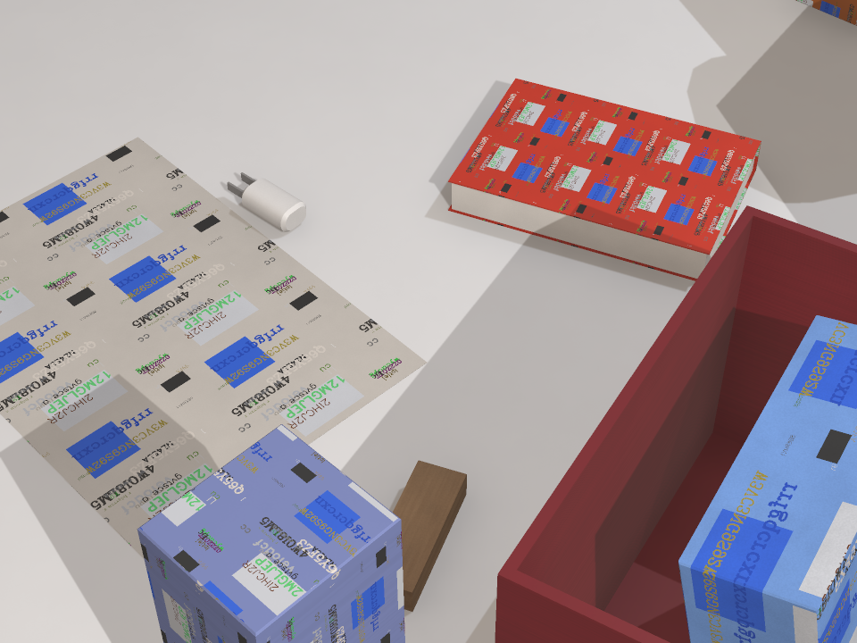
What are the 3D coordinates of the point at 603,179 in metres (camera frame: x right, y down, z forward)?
(0.114, -0.093, 1.029)

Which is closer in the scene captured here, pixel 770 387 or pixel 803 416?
pixel 803 416

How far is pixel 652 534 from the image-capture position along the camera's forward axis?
2.810 feet

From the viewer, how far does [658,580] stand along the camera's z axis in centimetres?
83.5

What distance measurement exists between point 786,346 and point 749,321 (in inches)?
0.91

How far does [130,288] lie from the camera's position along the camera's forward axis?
99.8 cm

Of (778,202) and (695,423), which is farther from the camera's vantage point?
(778,202)

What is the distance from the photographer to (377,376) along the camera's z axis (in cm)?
94.3

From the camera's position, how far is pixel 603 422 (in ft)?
2.27

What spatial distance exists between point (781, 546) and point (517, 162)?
1.453ft

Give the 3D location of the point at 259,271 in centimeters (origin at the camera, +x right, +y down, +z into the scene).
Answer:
(-10.8, -3.2, 100.8)

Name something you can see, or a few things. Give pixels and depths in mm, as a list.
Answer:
- book (605, 178): 1029 mm
- plug (270, 203): 1027 mm

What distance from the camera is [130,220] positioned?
104.3 centimetres

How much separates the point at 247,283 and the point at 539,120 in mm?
233

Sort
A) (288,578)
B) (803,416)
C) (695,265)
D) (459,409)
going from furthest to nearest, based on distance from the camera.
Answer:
1. (695,265)
2. (459,409)
3. (803,416)
4. (288,578)

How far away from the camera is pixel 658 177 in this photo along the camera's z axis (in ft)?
3.38

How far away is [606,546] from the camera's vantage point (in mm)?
771

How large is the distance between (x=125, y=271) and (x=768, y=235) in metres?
0.42
